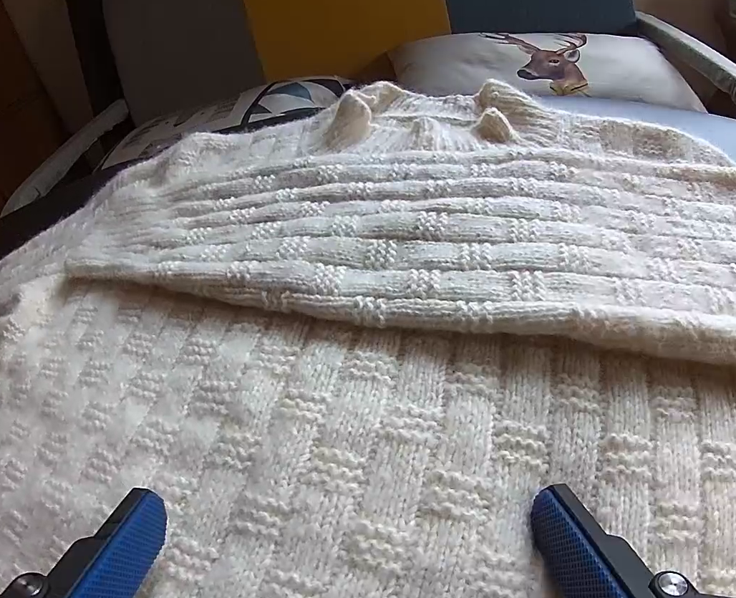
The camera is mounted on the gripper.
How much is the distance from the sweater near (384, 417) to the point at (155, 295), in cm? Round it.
Looks like 13 centimeters.

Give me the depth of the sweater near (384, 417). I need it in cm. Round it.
13 centimeters, roughly.

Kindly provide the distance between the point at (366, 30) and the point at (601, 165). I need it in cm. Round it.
It's about 73 centimeters.

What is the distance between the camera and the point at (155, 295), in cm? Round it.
Approximately 20 centimeters.

